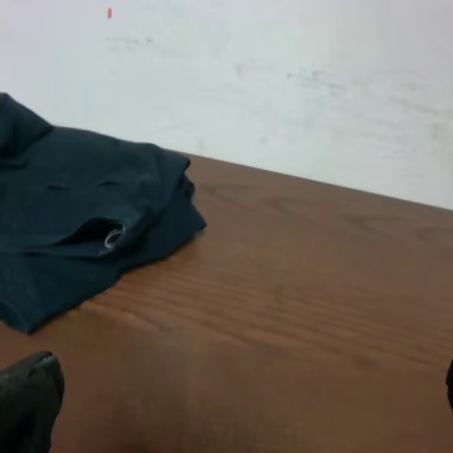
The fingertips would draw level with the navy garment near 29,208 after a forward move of 26.9 cm.
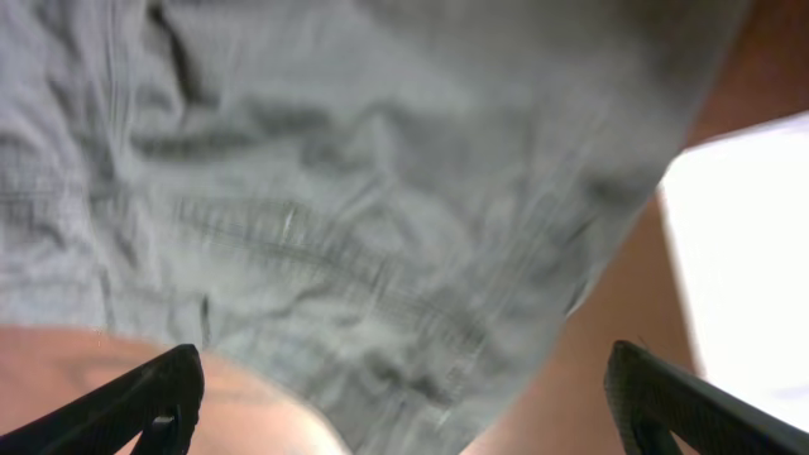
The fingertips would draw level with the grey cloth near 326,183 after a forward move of 15.2 cm.
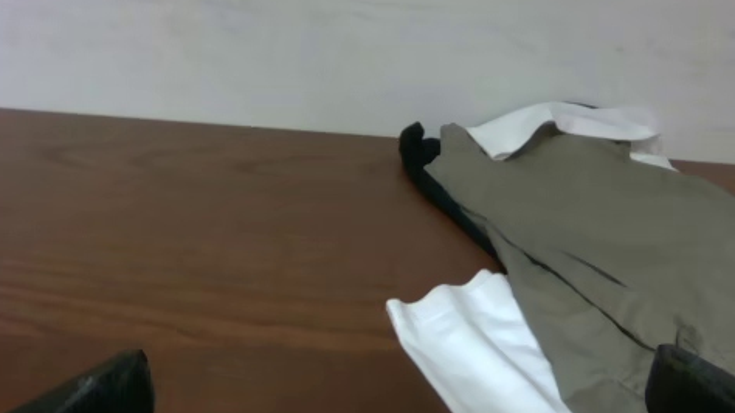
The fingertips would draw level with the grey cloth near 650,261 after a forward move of 27.5 cm.
